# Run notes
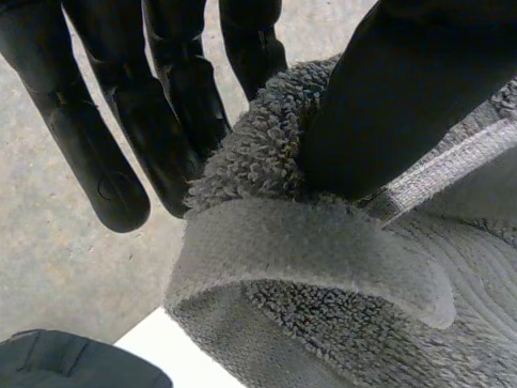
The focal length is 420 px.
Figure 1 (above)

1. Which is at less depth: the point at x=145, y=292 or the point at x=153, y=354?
point at x=153, y=354
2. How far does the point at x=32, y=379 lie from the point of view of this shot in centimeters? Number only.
45.4
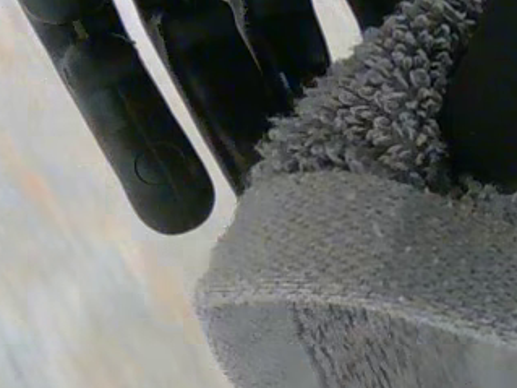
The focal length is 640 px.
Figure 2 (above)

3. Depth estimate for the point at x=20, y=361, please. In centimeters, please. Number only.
57.6
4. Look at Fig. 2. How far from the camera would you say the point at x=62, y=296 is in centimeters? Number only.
58.5
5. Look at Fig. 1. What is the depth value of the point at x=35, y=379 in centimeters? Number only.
45.6
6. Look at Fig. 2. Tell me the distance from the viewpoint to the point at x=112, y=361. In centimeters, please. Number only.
56.8
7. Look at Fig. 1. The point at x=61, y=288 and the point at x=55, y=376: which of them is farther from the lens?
point at x=61, y=288
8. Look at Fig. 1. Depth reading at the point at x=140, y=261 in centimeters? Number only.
68.1
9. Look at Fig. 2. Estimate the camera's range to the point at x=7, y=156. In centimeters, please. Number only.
61.9
